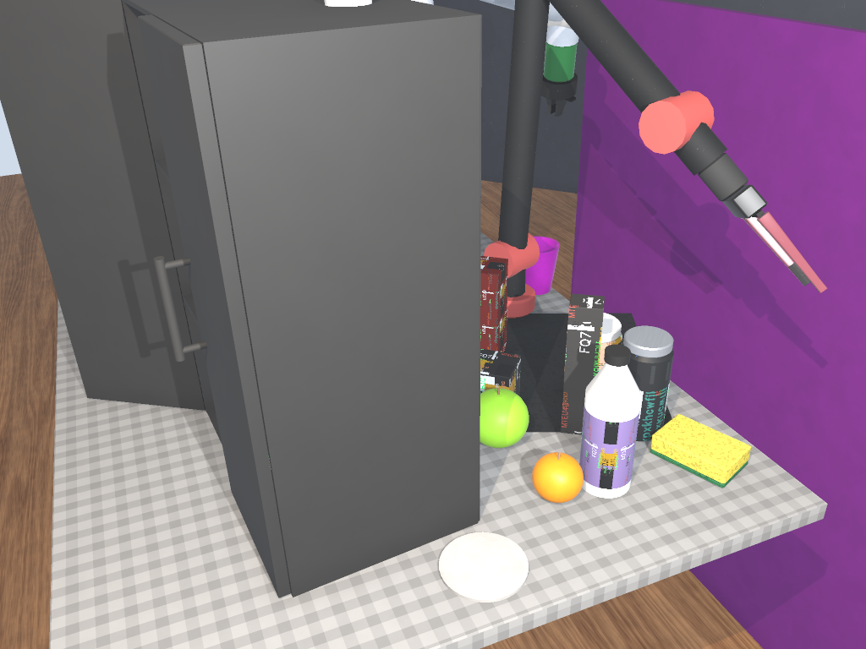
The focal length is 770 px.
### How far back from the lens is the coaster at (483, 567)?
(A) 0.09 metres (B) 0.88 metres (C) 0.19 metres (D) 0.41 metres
B

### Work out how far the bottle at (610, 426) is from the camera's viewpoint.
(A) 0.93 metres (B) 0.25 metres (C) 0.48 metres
A

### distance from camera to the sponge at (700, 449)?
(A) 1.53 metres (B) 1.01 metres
B

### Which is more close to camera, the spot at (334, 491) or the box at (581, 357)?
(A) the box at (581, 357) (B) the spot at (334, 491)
B

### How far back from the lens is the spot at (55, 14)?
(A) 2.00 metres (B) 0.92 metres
B

